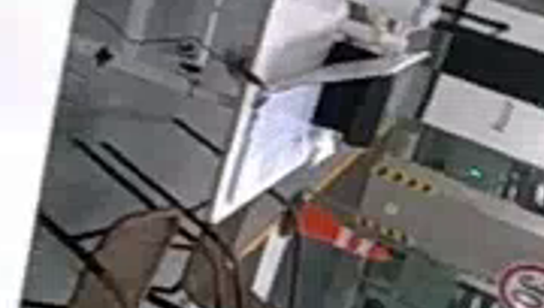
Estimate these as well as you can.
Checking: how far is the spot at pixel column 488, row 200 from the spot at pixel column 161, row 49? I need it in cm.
673.7 centimetres
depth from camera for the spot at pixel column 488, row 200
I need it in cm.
822.1 centimetres
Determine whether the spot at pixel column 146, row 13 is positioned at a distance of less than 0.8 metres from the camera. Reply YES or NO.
NO
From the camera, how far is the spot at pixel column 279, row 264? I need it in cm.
558.5 centimetres
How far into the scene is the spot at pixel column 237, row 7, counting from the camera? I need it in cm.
277.5 centimetres
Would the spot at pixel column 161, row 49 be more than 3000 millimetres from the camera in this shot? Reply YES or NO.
NO
